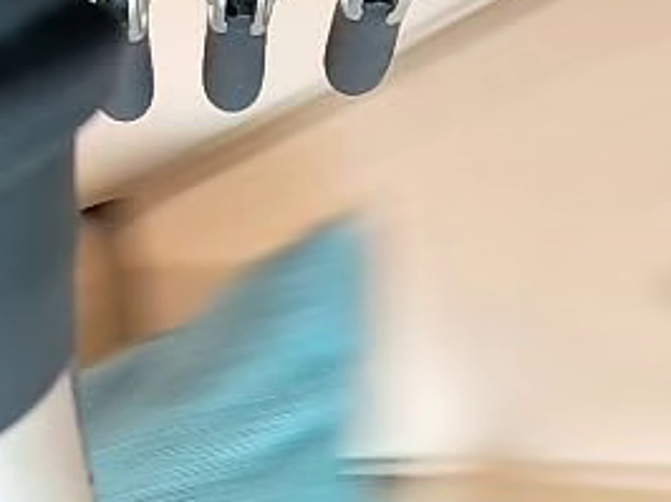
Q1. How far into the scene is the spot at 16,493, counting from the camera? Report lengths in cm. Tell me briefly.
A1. The estimated depth of the spot at 16,493 from the camera is 6.3 centimetres.

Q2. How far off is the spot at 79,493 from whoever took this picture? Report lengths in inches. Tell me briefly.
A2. The spot at 79,493 lies at roughly 2.8 inches from the camera.

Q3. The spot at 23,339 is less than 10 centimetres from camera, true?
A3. yes

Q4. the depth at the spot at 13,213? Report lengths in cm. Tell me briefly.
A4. The spot at 13,213 has a depth from the camera of 5.5 centimetres.

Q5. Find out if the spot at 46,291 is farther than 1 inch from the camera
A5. yes

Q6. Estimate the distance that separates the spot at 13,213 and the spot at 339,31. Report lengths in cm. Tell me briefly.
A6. The real-world distance between the spot at 13,213 and the spot at 339,31 is approximately 12.4 centimetres.

